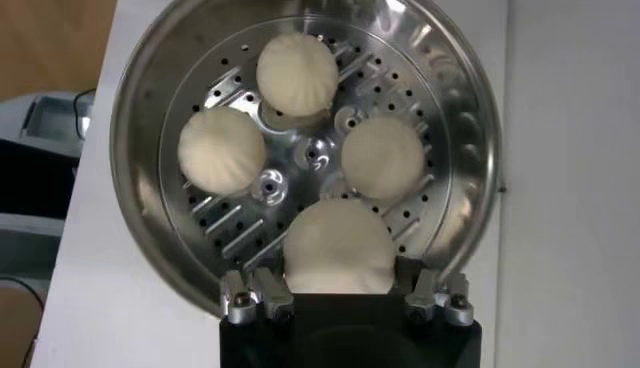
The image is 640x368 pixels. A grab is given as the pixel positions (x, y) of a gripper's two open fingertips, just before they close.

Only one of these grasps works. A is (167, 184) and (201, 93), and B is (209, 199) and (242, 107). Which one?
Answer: B

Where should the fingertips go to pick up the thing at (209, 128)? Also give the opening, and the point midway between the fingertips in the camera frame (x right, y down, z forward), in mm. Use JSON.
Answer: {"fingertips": [[204, 197], [240, 106]], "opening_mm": 88, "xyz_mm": [-90, -30, 292]}

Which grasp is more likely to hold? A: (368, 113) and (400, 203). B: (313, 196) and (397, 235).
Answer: A

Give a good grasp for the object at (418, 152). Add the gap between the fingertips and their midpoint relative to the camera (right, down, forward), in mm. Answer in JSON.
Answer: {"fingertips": [[350, 122], [411, 197]], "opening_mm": 90, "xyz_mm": [53, -24, 305]}

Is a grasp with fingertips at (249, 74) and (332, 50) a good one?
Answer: Yes

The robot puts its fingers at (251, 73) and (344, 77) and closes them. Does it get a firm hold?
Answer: Yes

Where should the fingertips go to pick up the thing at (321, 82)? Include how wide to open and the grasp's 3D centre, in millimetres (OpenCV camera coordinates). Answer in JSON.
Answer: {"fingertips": [[250, 79], [345, 79]], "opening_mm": 90, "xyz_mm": [-24, -101, 312]}

